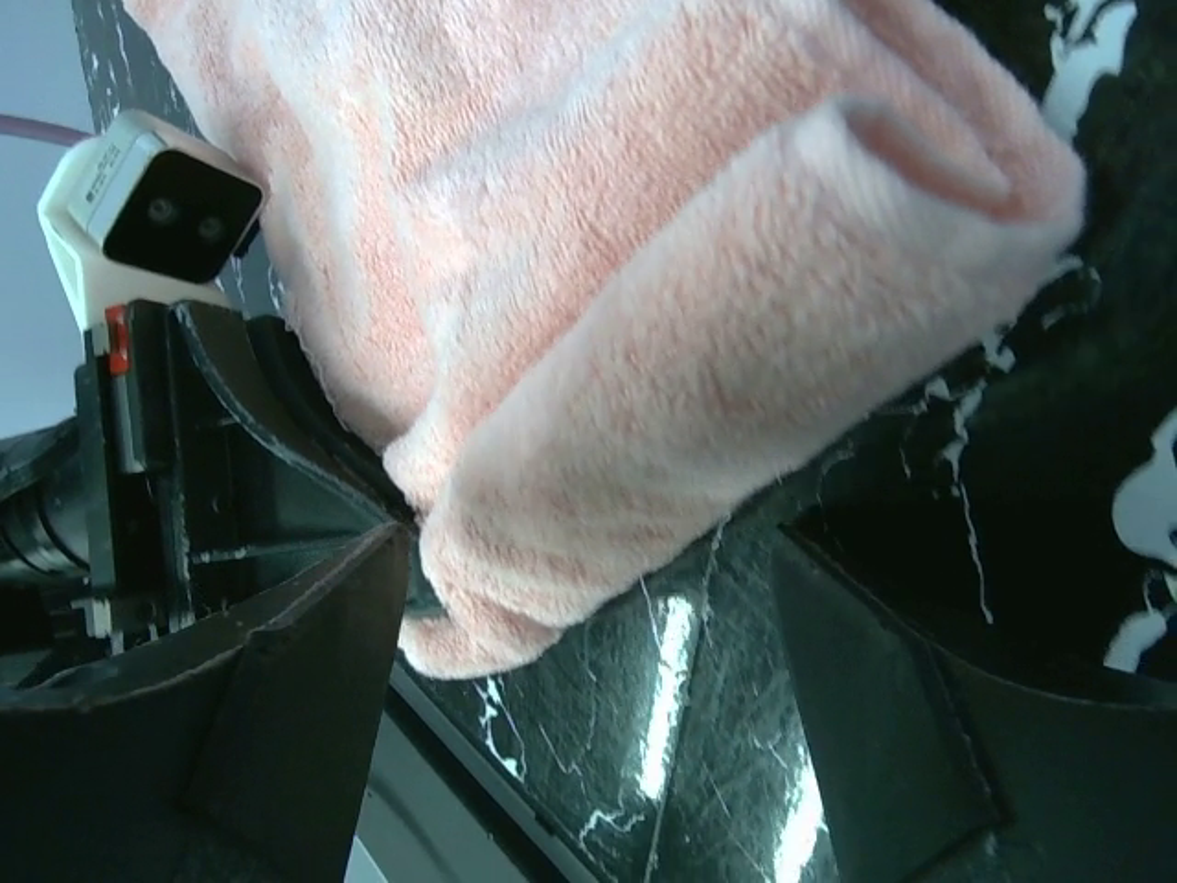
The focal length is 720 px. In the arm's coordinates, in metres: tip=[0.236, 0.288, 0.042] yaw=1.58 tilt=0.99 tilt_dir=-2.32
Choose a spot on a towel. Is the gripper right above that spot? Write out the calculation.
Towel: pixel (758, 252)
Going straight down, the gripper lands at: (587, 543)
Error right in the picture ≈ 0.056 m
Error up in the picture ≈ 0.057 m
Picture right, in the arm's axes = (cos(yaw), sin(yaw)) = (cos(1.58), sin(1.58)) = (-0.009, 1.000)
Picture up, in the arm's axes = (-sin(yaw), cos(yaw)) = (-1.000, -0.009)
Move = error right · picture right + error up · picture up = 0.056 · (-0.009, 1.000) + 0.057 · (-1.000, -0.009) = (-0.058, 0.055) m
Target = tip + move = (0.236, 0.288) + (-0.058, 0.055) = (0.178, 0.343) m
Length of the move = √((-0.058)² + 0.055²) = 0.080 m
Lined up (within 0.02 m)? 0.080 ≥ 0.02, so no
